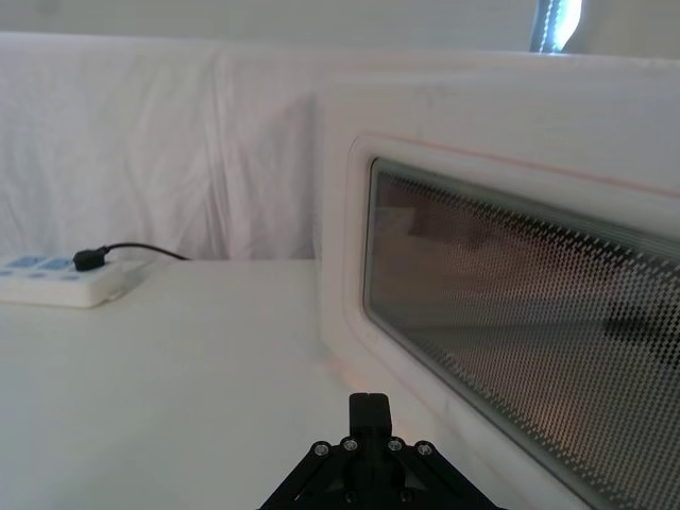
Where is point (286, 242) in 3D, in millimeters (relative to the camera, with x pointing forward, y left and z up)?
(689, 93, 19)

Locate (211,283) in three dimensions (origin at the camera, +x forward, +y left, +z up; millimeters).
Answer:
(547, 171, -37)

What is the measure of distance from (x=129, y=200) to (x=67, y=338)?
0.916ft

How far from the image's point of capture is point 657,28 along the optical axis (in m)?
0.859

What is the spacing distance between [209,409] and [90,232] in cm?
45.5

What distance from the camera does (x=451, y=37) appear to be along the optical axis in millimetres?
839

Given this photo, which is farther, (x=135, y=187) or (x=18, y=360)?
(x=135, y=187)

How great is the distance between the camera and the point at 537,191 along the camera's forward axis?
0.178m

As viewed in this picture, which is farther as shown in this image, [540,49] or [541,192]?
[540,49]

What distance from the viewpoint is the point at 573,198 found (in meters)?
0.165

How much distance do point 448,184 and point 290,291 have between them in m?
0.332

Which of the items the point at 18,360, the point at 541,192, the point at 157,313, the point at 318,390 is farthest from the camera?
the point at 157,313

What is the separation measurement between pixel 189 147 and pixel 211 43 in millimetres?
150

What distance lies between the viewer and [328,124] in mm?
326

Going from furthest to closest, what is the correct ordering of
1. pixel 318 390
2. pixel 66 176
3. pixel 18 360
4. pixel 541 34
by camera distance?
pixel 541 34 > pixel 66 176 > pixel 18 360 > pixel 318 390

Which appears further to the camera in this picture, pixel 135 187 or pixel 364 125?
pixel 135 187

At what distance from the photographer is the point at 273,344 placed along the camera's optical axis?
41.4 centimetres

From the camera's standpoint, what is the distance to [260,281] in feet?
1.829

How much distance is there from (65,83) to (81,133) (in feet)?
0.221

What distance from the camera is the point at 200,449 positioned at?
28.9cm

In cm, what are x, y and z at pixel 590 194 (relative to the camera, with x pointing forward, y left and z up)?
(15.9, -9.4, 2.3)

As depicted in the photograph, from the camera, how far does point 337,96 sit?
12.30 inches

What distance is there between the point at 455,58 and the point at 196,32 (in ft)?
1.549
